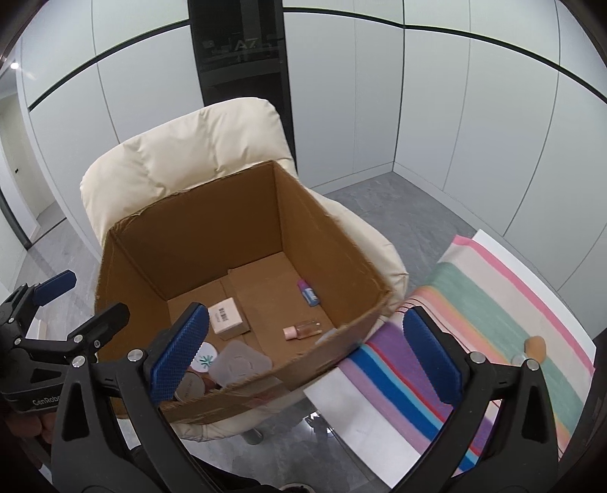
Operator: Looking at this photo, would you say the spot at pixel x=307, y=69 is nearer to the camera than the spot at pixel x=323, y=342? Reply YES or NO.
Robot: NO
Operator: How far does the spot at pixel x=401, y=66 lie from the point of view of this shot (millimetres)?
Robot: 1011 millimeters
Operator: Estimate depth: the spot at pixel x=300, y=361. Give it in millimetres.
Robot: 172 millimeters
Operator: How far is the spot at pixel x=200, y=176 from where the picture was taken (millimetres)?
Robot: 493 millimeters
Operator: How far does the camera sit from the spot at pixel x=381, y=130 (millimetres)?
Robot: 1261 millimeters
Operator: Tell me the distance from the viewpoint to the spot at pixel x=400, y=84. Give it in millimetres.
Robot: 1094 millimeters
